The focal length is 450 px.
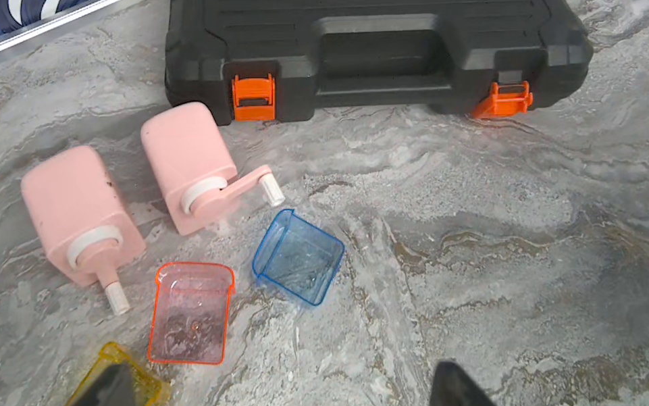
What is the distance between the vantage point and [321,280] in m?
0.364

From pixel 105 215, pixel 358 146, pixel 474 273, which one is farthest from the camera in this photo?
pixel 358 146

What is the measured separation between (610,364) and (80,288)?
0.391 m

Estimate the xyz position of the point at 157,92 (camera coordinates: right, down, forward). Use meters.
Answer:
(-0.164, -0.101, 0.418)

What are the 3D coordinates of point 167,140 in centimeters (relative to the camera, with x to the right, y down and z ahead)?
(-11.3, -4.2, 31.1)

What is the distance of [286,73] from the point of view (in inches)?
13.90

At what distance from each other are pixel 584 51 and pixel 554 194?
11.6cm

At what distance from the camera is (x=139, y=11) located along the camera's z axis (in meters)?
0.459

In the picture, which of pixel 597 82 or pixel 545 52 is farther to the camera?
pixel 597 82

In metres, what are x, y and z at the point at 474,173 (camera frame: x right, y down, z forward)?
(0.130, -0.028, 0.414)

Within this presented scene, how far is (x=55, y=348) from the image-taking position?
1.063 ft

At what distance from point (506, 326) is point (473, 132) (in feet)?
0.529

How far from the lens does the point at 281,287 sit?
358mm

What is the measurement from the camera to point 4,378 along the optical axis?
31.3cm

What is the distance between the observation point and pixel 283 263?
36.6cm

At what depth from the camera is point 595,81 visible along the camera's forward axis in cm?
47.0

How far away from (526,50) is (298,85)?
0.625ft

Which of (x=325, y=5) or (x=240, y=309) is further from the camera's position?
(x=325, y=5)

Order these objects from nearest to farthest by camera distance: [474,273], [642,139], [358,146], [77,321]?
[77,321] → [474,273] → [358,146] → [642,139]

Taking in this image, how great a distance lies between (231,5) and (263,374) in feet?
0.901

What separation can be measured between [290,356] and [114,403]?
26.3 centimetres

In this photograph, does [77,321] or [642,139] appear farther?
[642,139]

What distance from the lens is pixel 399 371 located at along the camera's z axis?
1.132ft
